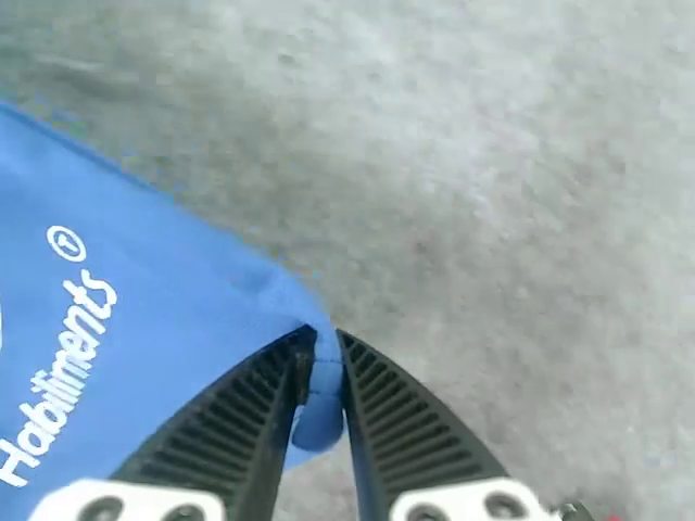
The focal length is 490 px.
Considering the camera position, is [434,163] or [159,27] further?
[434,163]

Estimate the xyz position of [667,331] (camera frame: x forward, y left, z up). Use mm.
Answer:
(287, -181, -41)

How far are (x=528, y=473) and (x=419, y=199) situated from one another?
0.562 ft

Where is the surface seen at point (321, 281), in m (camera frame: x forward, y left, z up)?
(0.242, 0.018, -0.010)

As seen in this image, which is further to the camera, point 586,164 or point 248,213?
point 586,164

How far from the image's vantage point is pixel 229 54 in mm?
218

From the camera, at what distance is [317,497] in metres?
0.260

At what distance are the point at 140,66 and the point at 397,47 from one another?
11.5 centimetres

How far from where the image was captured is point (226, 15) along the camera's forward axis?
21.5 centimetres

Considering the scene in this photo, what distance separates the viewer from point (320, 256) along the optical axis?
24.0 centimetres

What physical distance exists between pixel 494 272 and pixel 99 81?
20.7 centimetres

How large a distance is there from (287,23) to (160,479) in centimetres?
20.0

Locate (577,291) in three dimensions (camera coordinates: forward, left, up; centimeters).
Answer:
(27.1, -12.1, -1.7)

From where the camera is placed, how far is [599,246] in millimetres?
270

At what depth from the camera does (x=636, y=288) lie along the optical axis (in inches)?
10.97

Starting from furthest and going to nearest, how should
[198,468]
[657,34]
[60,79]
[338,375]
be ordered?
[657,34], [60,79], [338,375], [198,468]

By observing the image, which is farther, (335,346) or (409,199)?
(409,199)

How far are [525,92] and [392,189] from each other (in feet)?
0.274

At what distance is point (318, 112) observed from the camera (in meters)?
0.229

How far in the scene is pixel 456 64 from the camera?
0.783 ft

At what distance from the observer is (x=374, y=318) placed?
25.1cm

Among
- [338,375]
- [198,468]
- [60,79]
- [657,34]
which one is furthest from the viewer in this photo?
[657,34]

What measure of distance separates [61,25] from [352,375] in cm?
19.6
